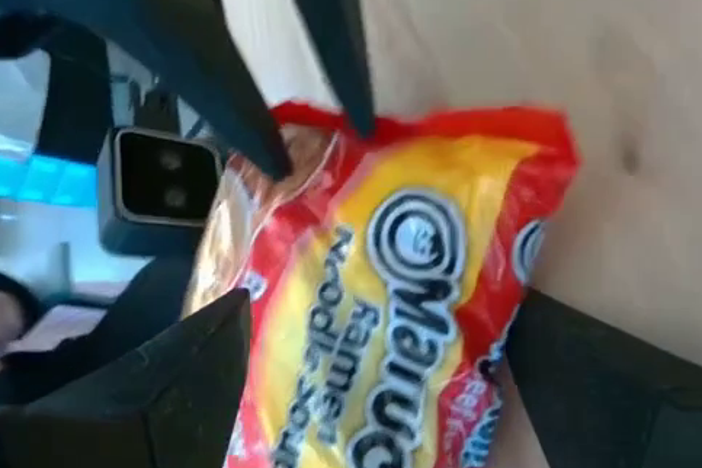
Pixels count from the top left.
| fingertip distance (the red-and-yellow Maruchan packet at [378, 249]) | 18 millimetres. |
